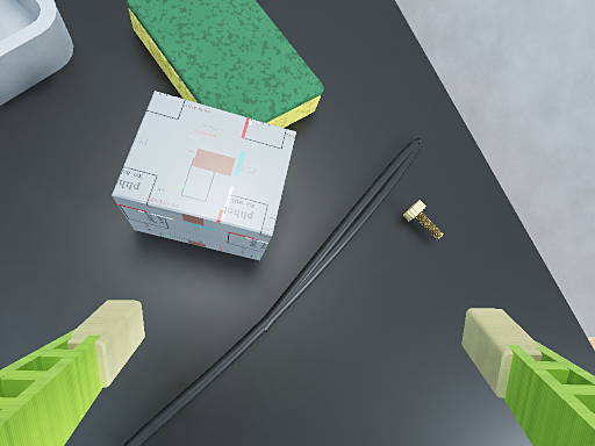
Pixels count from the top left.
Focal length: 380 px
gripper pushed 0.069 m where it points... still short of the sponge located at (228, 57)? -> yep
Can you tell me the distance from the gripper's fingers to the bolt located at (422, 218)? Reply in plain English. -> Right now, the bolt located at (422, 218) is 0.153 m from the gripper tips.
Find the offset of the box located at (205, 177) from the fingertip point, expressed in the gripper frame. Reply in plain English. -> The TCP reaches the box located at (205, 177) after a tool-frame translation of 0.045 m left, 0.031 m up and 0.072 m forward.
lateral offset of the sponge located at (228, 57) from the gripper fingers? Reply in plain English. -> The left/right gap between the gripper fingers and the sponge located at (228, 57) measures 0.046 m left.
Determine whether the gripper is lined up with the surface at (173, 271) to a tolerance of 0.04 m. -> nope
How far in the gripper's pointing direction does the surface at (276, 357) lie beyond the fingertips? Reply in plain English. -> The approach-axis offset between the TCP and the surface at (276, 357) is 0.078 m.
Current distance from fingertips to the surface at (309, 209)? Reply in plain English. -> Distance from the claw tips to the surface at (309, 209) is estimated at 0.130 m.
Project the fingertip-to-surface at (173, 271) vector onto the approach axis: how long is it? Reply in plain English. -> To be level with the surface at (173, 271), the gripper must still advance 0.092 m.
